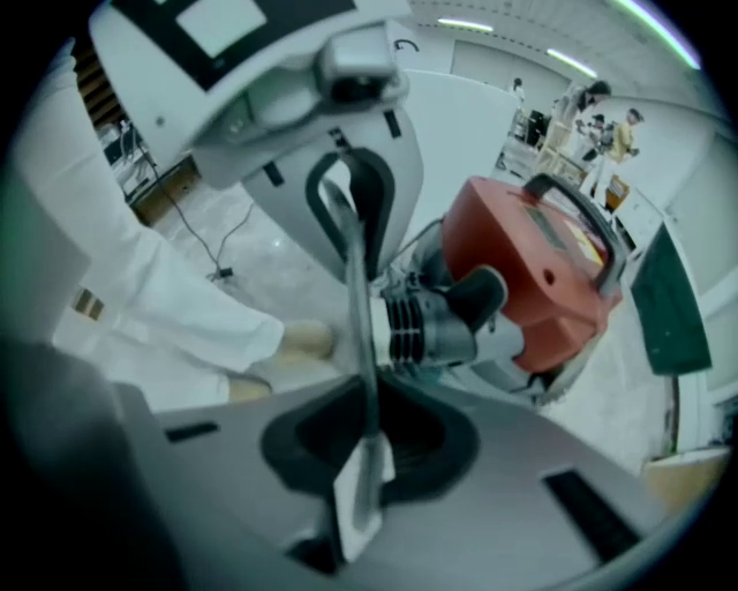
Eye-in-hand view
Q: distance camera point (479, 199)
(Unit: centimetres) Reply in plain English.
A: The z-distance from the camera to point (479, 199) is 11.6 centimetres.
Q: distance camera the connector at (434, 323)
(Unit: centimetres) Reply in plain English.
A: The z-distance from the camera to the connector at (434, 323) is 11.0 centimetres.
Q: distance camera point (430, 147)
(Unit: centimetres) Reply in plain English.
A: The z-distance from the camera to point (430, 147) is 43.7 centimetres.
